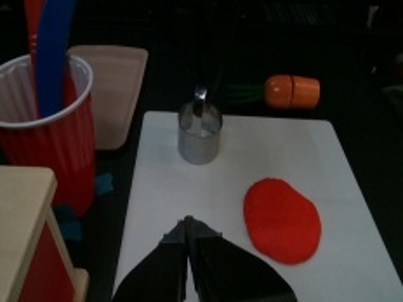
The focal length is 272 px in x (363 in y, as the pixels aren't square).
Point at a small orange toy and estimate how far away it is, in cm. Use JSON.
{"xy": [292, 90], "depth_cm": 38.1}
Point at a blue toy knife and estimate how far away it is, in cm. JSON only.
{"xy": [56, 42], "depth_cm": 24.5}
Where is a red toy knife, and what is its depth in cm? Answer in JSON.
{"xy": [31, 1], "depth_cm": 24.7}
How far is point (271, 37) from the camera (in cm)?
53.5
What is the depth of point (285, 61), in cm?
48.3
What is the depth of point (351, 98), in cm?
42.2
